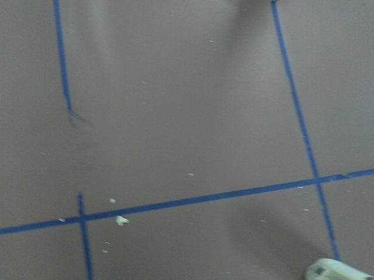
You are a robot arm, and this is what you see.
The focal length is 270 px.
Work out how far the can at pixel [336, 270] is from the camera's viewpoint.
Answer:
~0.38 m
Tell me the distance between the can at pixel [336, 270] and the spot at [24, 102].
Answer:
~0.55 m
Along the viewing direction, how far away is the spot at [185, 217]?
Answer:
~0.44 m
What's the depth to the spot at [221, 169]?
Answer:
~0.46 m
